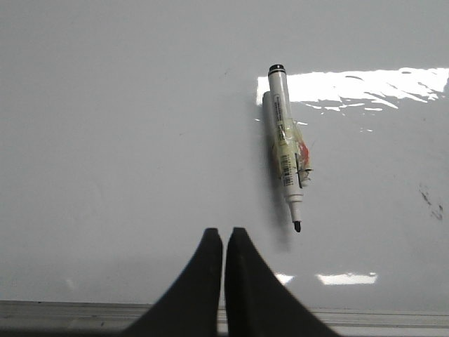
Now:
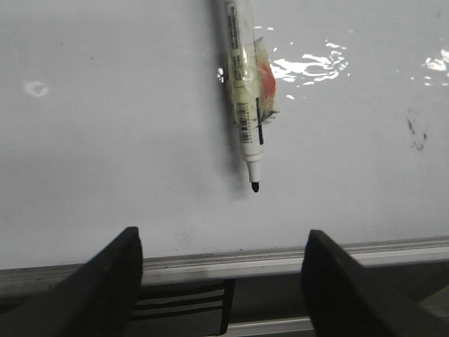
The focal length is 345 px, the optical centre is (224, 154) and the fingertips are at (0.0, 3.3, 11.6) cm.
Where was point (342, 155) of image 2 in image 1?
[370, 217]
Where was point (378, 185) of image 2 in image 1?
[409, 249]
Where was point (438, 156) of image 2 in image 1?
out of view
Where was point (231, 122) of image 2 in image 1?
[276, 180]
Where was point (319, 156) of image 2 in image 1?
[351, 216]
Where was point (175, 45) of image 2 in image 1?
[237, 128]
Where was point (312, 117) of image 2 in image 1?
[341, 184]
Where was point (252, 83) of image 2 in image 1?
[292, 142]
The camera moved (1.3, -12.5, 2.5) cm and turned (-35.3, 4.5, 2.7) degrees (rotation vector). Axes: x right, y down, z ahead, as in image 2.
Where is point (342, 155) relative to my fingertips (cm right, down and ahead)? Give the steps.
Same point in image 1: (370, 217)
Lens distortion: small
With the camera's turn undone = (370, 217) rotated by (35.3, -4.5, -2.7) degrees = (347, -12)
Parallax in y = -12 − 155 = -167 px
Pixels from centre = -12 − 154 = -166 px
Depth = (focal length × move down − pixels from centre × move ahead) ÷ parallax = (345 × (-12.5) − (-166) × 2.5) ÷ (-167) = (-4312.5 − (-415)) ÷ (-167) = -3897.5 ÷ (-167) = 23.3 cm
Right of the camera = (x − centre x) × depth ÷ focal length = (342 − 224) × 23.3 ÷ 345 = 8.0 cm
Down from the camera = (y − centre y) × depth ÷ focal length = (155 − 154) × 23.3 ÷ 345 = 0.1 cm
Offset = (right, down, depth) − fingertips = (8.0, 0.1, 23.3) − (0.0, 3.3, 11.6) = (8.0, -3.2, 11.7) cm
Between the fingers? no
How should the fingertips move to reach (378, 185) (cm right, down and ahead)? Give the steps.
Same point in image 1: (409, 249)
Lens distortion: small
With the camera's turn undone = (409, 249) rotated by (35.3, -4.5, -2.7) degrees = (379, 21)
Parallax in y = 21 − 185 = -164 px
Pixels from centre = 21 − 154 = -133 px
Depth = (focal length × move down − pixels from centre × move ahead) ÷ parallax = (345 × (-12.5) − (-133) × 2.5) ÷ (-164) = (-4312.5 − (-332.5)) ÷ (-164) = -3980 ÷ (-164) = 24.3 cm
Right of the camera = (x − centre x) × depth ÷ focal length = (378 − 224) × 24.3 ÷ 345 = 10.8 cm
Down from the camera = (y − centre y) × depth ÷ focal length = (185 − 154) × 24.3 ÷ 345 = 2.2 cm
Offset = (right, down, depth) − fingertips = (10.8, 2.2, 24.3) − (0.0, 3.3, 11.6) = (10.8, -1.1, 12.7) cm
Between the fingers? no
